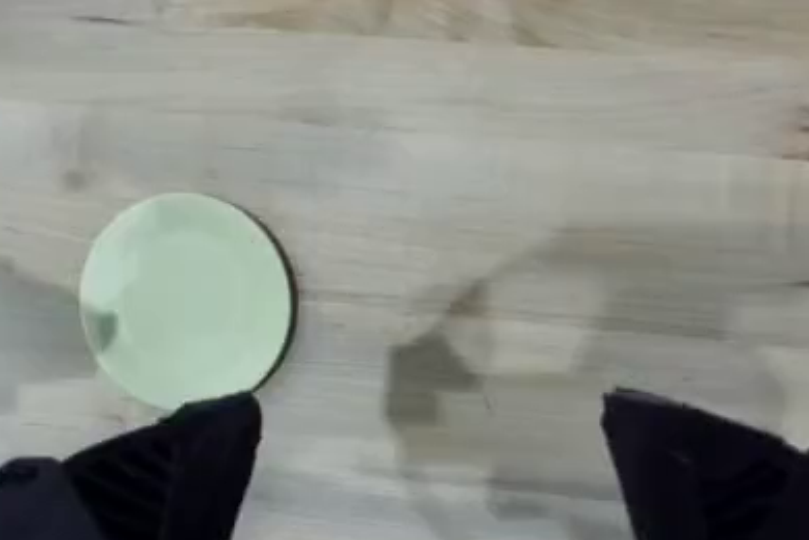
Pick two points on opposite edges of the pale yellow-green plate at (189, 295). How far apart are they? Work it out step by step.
Actual size ≈ 11.8 cm
Edge pixels: (84, 322), (290, 272)
Apparent size = √((290 − 84)² + (322 − 272)²) = 212 px
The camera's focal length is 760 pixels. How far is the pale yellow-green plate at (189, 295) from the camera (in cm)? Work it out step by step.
Depth = focal length × actual size / apparent size = 760 × 11.8 / 212 = 42.3 cm
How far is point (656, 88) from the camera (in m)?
0.373
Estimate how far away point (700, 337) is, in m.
0.380
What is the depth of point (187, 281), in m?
0.404
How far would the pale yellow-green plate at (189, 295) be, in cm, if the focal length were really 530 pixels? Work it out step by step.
Depth = focal length × actual size / apparent size = 530 × 11.8 / 212 = 29.5 cm
